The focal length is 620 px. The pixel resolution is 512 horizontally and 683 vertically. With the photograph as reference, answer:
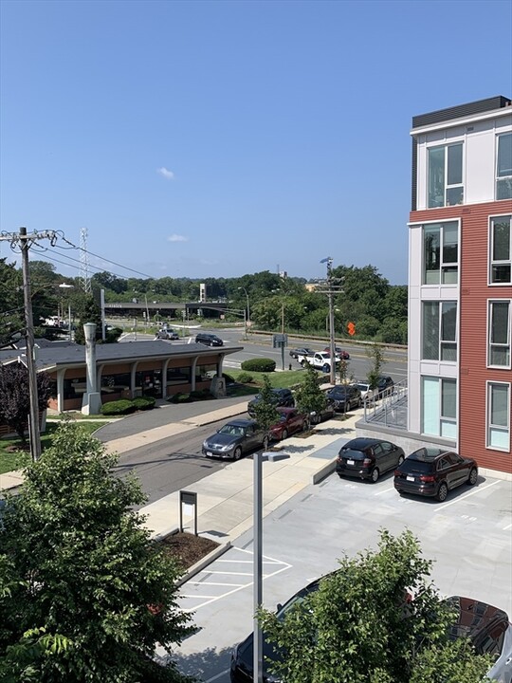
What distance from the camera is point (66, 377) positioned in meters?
34.2

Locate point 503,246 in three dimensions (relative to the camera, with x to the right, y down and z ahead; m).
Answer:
(8.60, -3.31, 21.41)

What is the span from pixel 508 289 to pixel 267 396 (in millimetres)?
9662

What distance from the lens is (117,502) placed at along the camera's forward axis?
24.0ft

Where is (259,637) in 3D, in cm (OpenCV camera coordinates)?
(4, 379, 789)

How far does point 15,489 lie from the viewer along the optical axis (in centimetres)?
2073

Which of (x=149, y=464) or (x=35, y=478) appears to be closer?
(x=35, y=478)

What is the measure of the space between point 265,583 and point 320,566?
157 centimetres

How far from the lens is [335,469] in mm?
22812

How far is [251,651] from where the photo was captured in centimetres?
938

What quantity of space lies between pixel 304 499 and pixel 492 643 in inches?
418

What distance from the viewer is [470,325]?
2212 cm

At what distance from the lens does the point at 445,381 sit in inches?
910

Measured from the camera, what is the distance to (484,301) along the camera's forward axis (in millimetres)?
21750

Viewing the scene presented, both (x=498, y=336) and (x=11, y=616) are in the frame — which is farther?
(x=498, y=336)

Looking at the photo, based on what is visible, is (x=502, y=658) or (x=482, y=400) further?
(x=482, y=400)

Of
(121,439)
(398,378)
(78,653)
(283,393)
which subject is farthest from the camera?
(398,378)

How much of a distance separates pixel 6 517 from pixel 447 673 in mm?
4884

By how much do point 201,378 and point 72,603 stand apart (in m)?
35.7

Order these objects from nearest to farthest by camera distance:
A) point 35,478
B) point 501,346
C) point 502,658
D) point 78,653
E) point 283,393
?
point 78,653 < point 35,478 < point 502,658 < point 501,346 < point 283,393

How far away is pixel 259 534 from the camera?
8203 mm

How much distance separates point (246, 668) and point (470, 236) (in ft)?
56.8

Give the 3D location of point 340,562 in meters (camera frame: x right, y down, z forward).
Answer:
(0.96, 2.49, 6.98)
